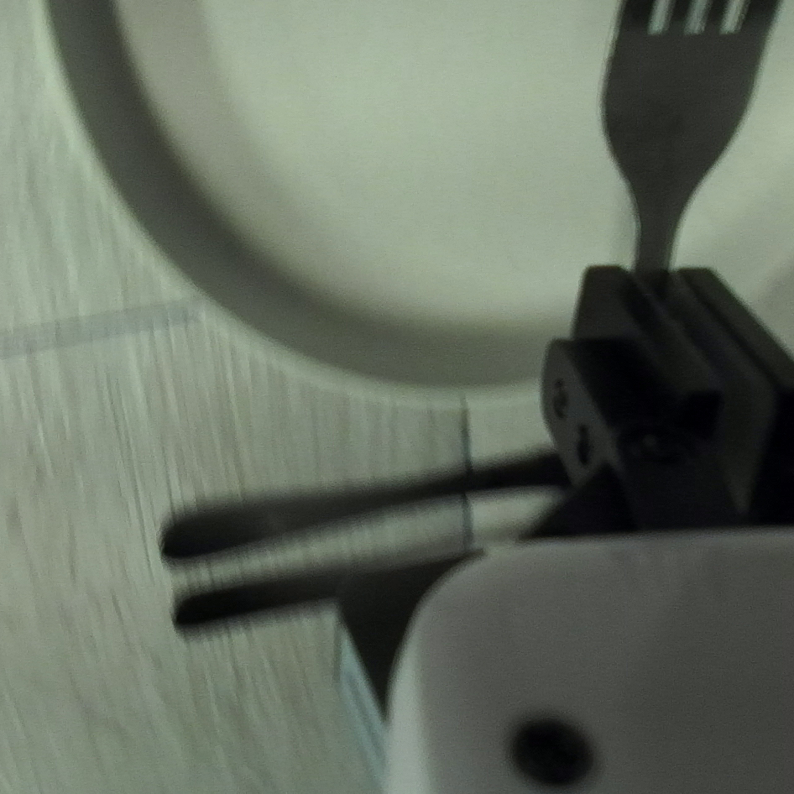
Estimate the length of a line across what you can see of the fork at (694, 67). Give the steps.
Actual size ≈ 2.2 cm
Endpoints: (615, 41), (752, 87)
Size in the image = sqrt((752 - 615)^2 + (87 - 41)^2) = 145 px
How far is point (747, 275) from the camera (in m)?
0.283
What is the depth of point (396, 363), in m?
0.271
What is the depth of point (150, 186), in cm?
23.8
